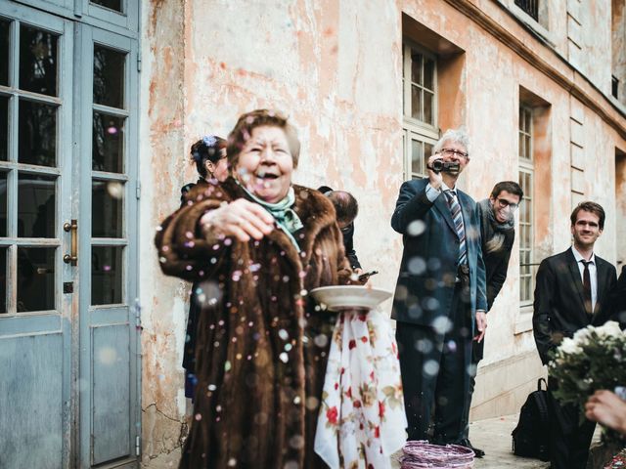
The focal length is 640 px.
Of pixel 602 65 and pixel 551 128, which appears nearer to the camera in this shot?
pixel 551 128

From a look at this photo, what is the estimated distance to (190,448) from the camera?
7.88ft

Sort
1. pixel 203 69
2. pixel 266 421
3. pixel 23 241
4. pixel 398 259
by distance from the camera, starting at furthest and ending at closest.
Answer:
1. pixel 398 259
2. pixel 203 69
3. pixel 23 241
4. pixel 266 421

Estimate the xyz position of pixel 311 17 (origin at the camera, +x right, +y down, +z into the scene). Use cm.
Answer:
(-1, -177, 518)

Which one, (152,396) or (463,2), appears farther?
(463,2)

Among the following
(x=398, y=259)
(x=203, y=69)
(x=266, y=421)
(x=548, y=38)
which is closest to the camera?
(x=266, y=421)

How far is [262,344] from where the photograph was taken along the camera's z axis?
2340 millimetres

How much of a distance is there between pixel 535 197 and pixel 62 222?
312 inches

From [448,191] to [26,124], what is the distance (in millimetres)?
2711

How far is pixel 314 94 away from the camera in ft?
17.0

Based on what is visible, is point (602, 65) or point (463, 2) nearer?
point (463, 2)

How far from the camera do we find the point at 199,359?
2428 mm

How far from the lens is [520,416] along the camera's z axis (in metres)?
4.86

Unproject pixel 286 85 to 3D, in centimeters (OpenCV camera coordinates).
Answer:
(-21, -115, 491)

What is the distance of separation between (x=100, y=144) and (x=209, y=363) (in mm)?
2176

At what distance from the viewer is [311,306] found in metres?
2.53

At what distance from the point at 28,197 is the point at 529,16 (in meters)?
8.08

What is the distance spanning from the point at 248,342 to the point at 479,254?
2632mm

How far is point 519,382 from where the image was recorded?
8.31 m

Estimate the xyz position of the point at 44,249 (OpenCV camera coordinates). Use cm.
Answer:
(-157, 9, 372)

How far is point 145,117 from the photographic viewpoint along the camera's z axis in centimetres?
425

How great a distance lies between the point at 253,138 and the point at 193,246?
48 cm

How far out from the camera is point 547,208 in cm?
982
